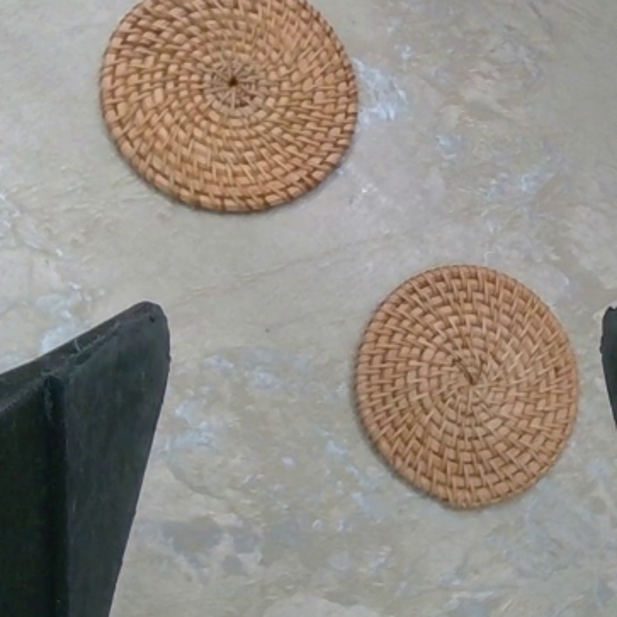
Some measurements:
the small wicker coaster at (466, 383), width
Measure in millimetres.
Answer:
99 millimeters
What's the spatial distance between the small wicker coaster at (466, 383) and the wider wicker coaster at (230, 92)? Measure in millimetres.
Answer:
157 millimeters
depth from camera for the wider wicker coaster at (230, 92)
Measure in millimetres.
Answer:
310 millimeters
